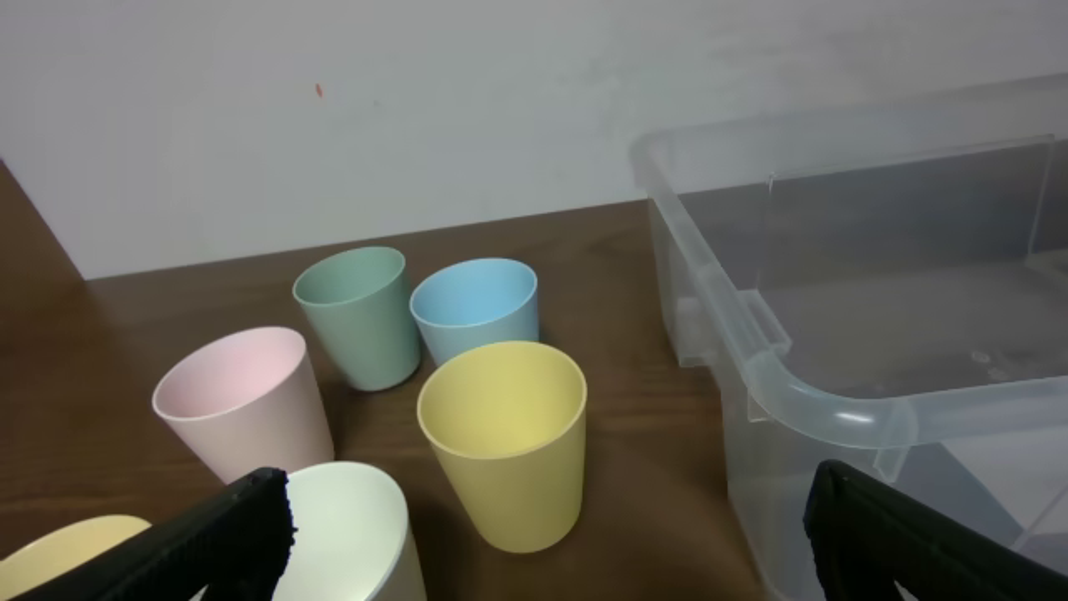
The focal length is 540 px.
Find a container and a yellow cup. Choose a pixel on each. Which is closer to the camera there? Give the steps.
Container: at (861, 222), depth ~ 39.5 cm
Yellow cup: at (503, 399), depth ~ 28.5 cm
Compare the depths: 28.5 < 39.5
Answer: yellow cup
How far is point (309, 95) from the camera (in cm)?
52.9
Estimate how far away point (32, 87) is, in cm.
52.3
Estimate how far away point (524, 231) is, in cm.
57.7
